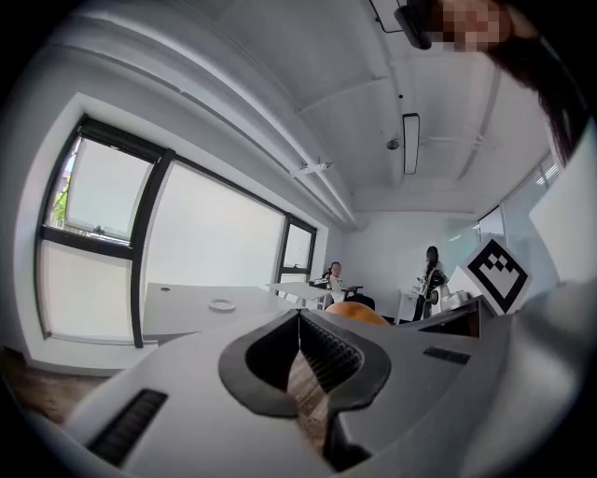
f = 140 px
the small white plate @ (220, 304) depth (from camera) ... 0.68 m
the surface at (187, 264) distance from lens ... 1.10 m
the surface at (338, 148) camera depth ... 2.39 m
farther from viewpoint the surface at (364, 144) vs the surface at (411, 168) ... the surface at (364, 144)
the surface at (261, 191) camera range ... 1.51 m
